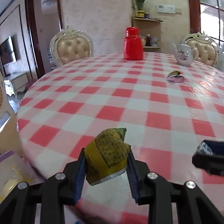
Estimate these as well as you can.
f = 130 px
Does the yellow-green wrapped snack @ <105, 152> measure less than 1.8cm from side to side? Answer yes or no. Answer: No
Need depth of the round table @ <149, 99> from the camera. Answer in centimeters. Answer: 35.4cm
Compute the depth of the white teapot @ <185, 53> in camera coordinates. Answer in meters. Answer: 0.649m
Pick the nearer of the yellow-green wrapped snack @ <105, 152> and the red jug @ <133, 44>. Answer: The yellow-green wrapped snack
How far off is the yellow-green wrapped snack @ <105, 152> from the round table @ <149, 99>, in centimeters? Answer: 29.3cm
